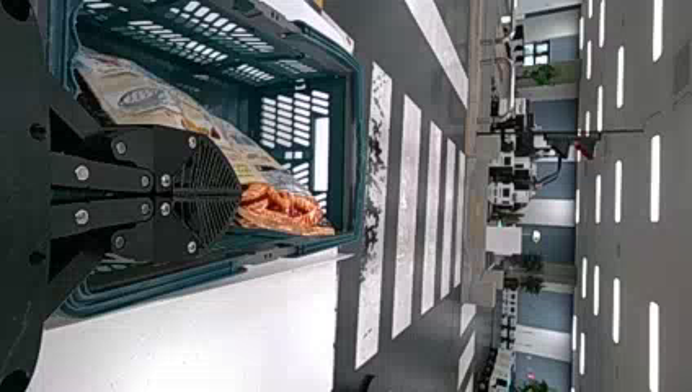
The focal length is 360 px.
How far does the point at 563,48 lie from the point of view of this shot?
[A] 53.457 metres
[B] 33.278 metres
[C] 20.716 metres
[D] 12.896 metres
[D] 12.896 metres
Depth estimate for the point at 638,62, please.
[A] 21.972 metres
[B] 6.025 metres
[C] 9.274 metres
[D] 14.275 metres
[B] 6.025 metres
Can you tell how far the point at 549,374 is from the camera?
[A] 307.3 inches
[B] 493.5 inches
[B] 493.5 inches
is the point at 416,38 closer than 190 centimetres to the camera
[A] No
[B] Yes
[A] No
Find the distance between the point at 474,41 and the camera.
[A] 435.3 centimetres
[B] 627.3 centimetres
[B] 627.3 centimetres
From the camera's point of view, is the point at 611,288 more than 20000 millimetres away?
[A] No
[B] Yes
[A] No
